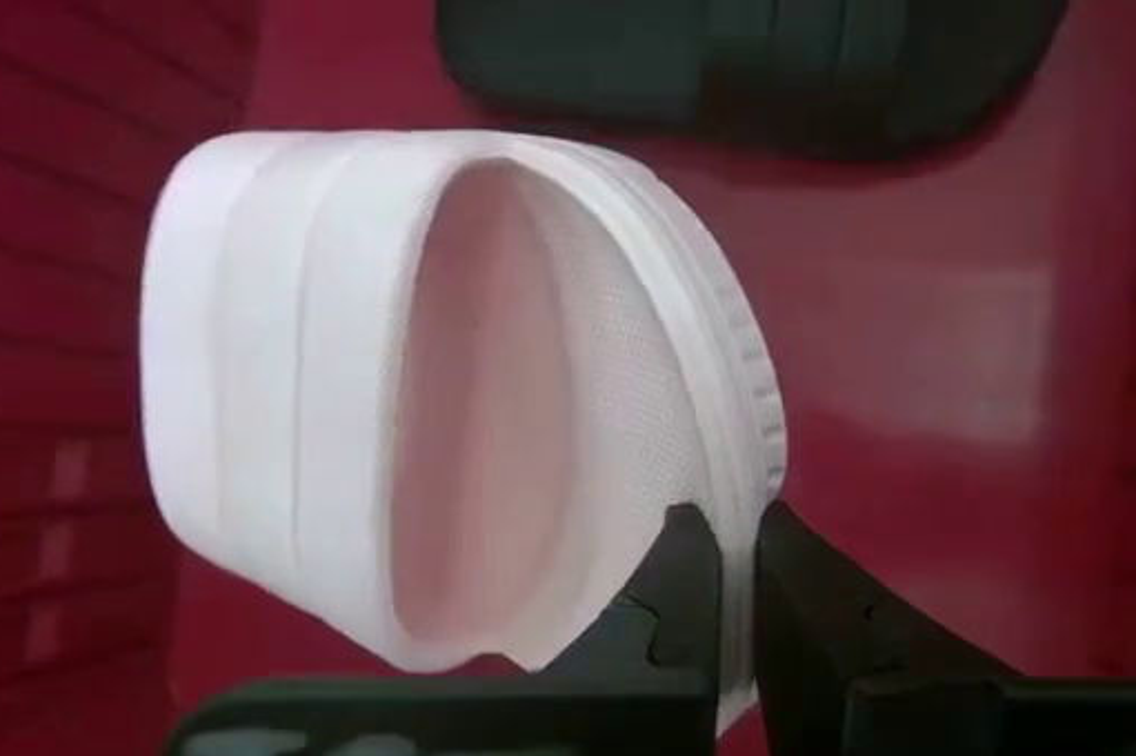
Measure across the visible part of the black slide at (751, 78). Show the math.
Actual size ≈ 21.9 cm
Edge pixels: (454, 78), (1028, 78)
Size in the image = 1028 - 454 = 574 px
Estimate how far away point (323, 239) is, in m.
0.106
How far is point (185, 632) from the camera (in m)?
0.332
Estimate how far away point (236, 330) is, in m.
0.113
